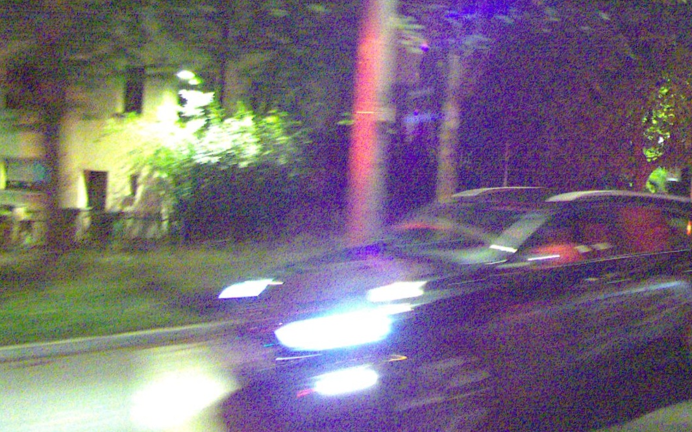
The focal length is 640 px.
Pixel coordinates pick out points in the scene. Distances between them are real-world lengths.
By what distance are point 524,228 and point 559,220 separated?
2.45 ft

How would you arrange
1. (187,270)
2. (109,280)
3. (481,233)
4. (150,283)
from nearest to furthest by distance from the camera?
(481,233) → (109,280) → (150,283) → (187,270)

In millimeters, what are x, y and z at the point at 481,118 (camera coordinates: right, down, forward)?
(3474, -2388, 15888)

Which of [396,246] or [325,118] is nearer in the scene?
[396,246]

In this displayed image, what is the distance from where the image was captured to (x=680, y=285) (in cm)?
481

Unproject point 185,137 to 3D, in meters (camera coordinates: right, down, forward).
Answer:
(-3.72, -1.79, 15.38)

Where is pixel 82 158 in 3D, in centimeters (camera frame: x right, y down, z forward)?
(-682, -147, 1738)

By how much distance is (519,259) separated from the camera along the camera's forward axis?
3.89 meters

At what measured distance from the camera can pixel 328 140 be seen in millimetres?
15556

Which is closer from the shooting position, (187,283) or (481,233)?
(481,233)

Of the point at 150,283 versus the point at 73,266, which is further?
the point at 73,266

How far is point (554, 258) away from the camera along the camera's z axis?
3.94 m

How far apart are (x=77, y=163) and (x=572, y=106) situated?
41.8ft

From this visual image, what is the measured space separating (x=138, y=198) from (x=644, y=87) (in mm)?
12437

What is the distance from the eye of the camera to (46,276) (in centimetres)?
736

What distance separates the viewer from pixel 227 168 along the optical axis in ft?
49.7

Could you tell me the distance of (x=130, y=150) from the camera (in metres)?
16.4

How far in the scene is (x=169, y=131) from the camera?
660 inches

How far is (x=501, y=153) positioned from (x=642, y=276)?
11074 mm

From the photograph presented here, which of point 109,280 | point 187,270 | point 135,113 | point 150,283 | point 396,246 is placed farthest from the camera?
point 135,113

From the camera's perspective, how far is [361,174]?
25.5ft

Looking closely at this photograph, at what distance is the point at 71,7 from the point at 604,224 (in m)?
8.74

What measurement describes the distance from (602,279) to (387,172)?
1190 cm
